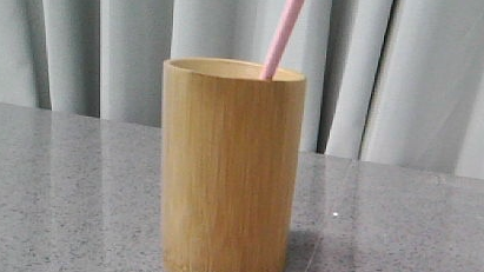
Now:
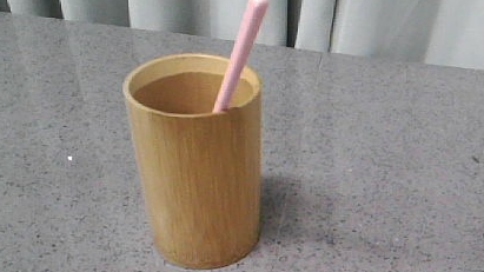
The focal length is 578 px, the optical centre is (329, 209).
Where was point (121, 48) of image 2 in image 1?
[153, 138]
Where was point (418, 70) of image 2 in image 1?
[448, 178]
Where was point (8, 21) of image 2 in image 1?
[47, 114]
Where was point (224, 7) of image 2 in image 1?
hidden
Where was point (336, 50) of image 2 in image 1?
[365, 158]
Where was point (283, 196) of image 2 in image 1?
[311, 245]
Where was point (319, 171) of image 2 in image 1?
[351, 232]
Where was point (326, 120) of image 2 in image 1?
[357, 200]
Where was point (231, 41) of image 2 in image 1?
hidden
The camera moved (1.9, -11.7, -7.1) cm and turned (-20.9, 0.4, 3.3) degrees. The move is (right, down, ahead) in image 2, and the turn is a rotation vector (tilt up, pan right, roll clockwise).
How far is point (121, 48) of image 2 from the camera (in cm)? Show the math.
Match in image 1: (153, 138)
Lens distortion: small
Corrected for the turn = (153, 138) rotated by (20.9, -0.4, -3.3) degrees = (116, -85)
Disparity in y = -85 − 48 = -133 px
Pixels from centre = -85 − 209 = -294 px
Depth = (focal length × move down − pixels from centre × move ahead) / disparity = (578 × (-11.7) − (-294) × (-7.1)) / (-133) = (-6762.6 − 2087.4) / (-133) = -8850 / (-133) = 66.5 cm
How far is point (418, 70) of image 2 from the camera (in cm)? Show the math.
Match in image 1: (448, 178)
Lens distortion: small
Corrected for the turn = (448, 178) rotated by (20.9, -0.4, -3.3) degrees = (446, -55)
Disparity in y = -55 − 70 = -125 px
Pixels from centre = -55 − 209 = -264 px
Depth = (focal length × move down − pixels from centre × move ahead) / disparity = (578 × (-11.7) − (-264) × (-7.1)) / (-125) = (-6762.6 − 1874.4) / (-125) = -8637 / (-125) = 69.1 cm
